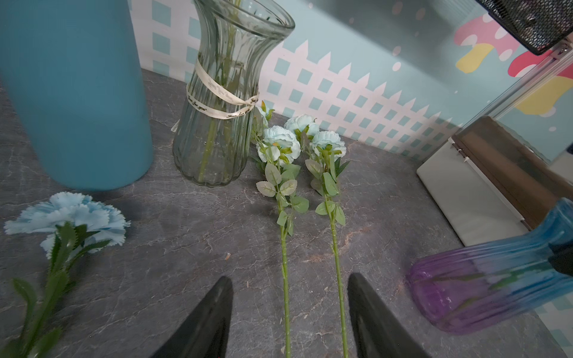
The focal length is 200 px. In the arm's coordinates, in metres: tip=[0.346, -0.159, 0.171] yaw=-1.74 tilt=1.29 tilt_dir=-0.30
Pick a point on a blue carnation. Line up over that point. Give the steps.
Blue carnation: at (67, 217)
Going straight down, the gripper lands at: (222, 339)
Gap right in the image ≈ -0.150 m
Gap up in the image ≈ 0.060 m
Image right, in the arm's axes = (cos(yaw), sin(yaw)) = (cos(-1.74), sin(-1.74)) = (-0.168, -0.986)
Image up, in the arm's axes = (-sin(yaw), cos(yaw)) = (0.986, -0.168)
Move = gap right × image right + gap up × image up = -0.150 × (-0.168, -0.986) + 0.060 × (0.986, -0.168) = (0.084, 0.138) m
Target = tip + move = (0.346, -0.159) + (0.084, 0.138) = (0.430, -0.021) m
Length of the move = √(0.084² + 0.138²) = 0.162 m
Lined up before the move (within 0.02 m)? 0.162 ≥ 0.02, so no
